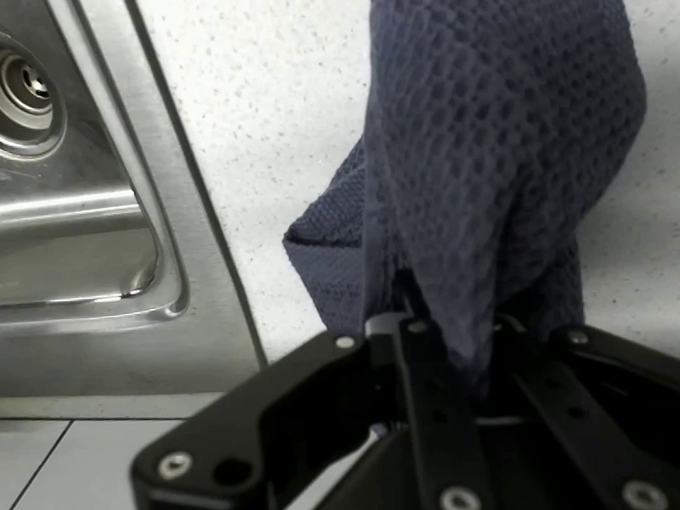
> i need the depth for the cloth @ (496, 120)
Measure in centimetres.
It's roughly 12 centimetres from the lens.
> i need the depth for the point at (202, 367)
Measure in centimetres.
It's roughly 41 centimetres from the lens.
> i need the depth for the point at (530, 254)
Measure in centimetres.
It's roughly 13 centimetres from the lens.
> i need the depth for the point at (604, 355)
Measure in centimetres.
It's roughly 11 centimetres from the lens.
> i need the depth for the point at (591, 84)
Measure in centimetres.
It's roughly 13 centimetres from the lens.
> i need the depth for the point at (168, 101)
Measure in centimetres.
It's roughly 28 centimetres from the lens.
